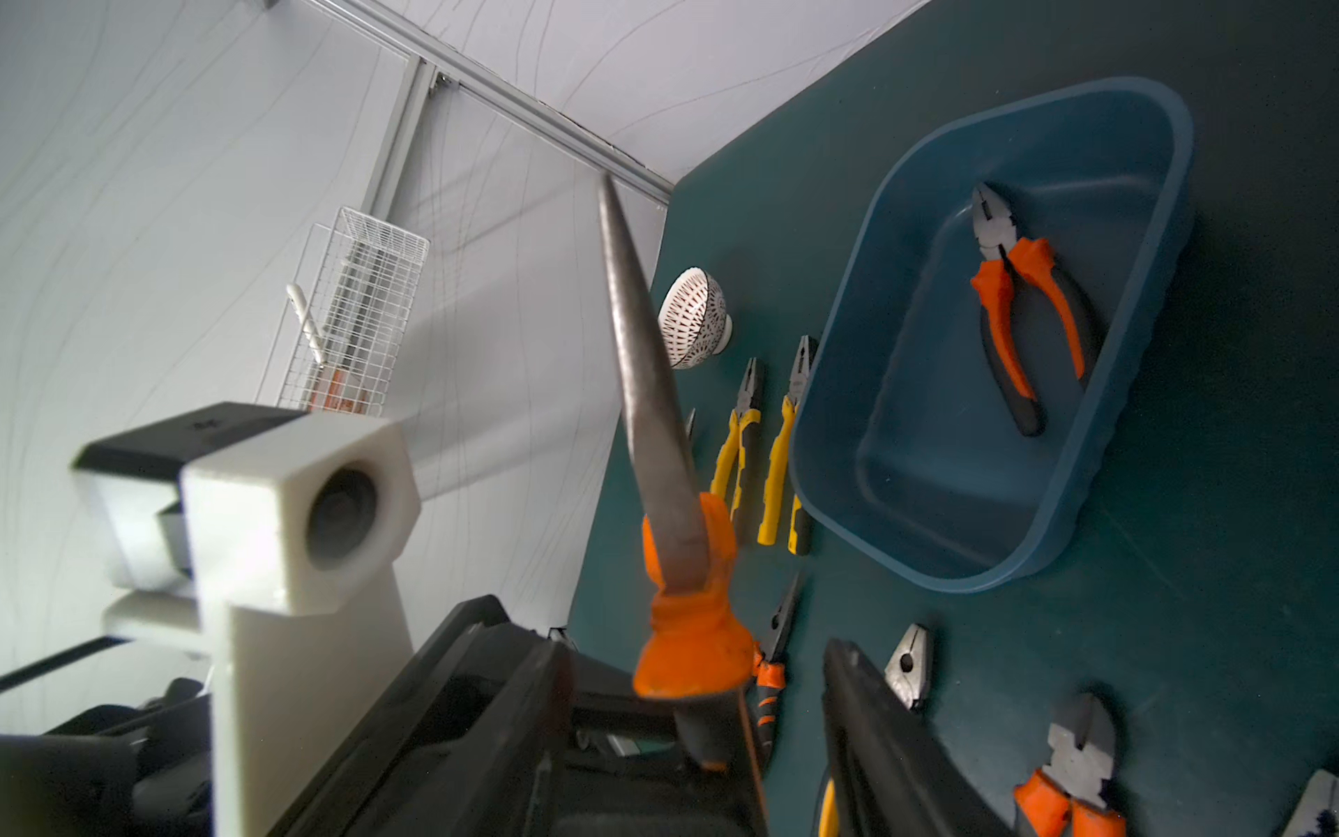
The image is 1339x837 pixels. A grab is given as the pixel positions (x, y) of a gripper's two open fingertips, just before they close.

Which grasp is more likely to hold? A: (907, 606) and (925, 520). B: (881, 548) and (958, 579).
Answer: A

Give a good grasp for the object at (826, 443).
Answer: [[984, 358], [1177, 384]]

